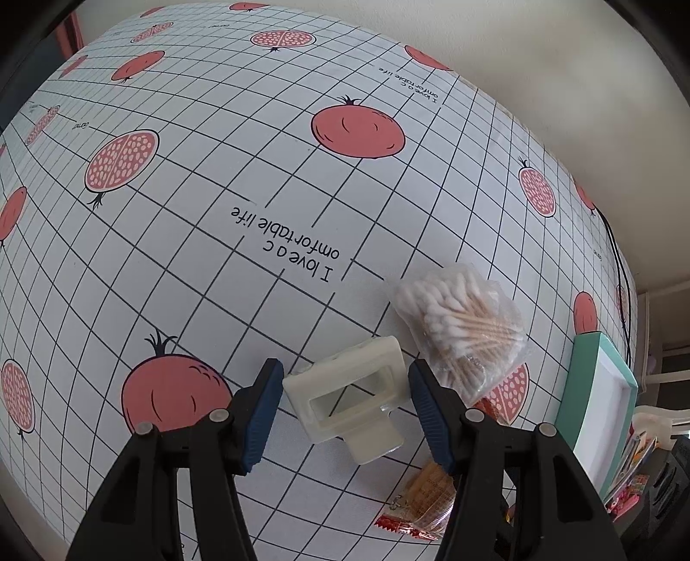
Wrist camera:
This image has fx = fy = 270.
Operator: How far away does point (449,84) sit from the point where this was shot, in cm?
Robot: Close to 24.5 centimetres.
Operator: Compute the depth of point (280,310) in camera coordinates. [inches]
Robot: 5.9 inches from the camera.
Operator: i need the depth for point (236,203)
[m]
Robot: Approximately 0.158 metres.
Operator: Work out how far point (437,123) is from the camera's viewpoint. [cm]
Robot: Somewhere near 21.5 centimetres.
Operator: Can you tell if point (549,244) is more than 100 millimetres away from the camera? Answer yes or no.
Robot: yes
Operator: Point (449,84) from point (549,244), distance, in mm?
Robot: Best guess: 242 millimetres.
